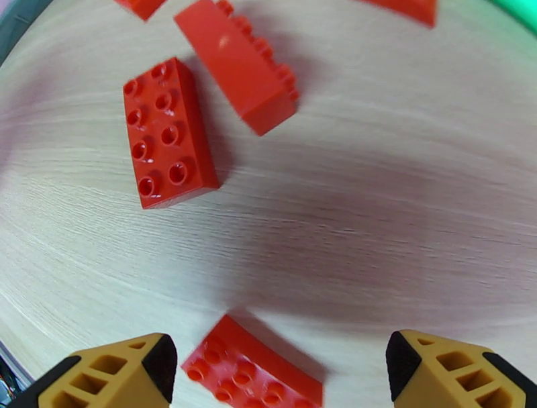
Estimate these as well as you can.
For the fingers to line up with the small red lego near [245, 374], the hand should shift 1.6 centimeters left.
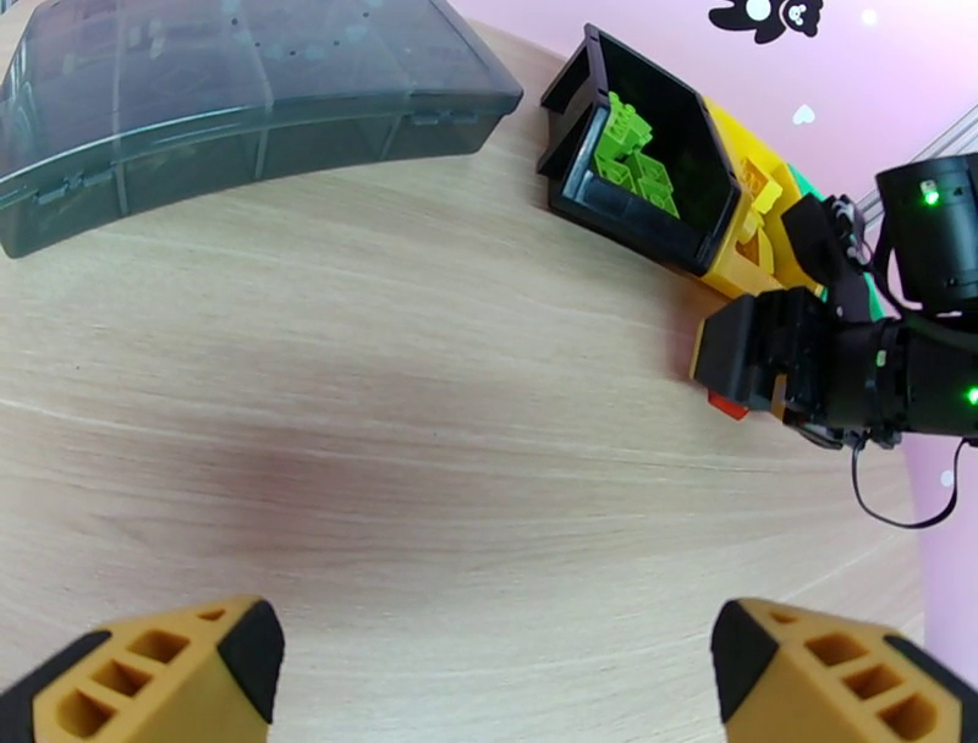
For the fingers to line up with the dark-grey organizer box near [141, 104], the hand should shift 15.2 centimeters left.
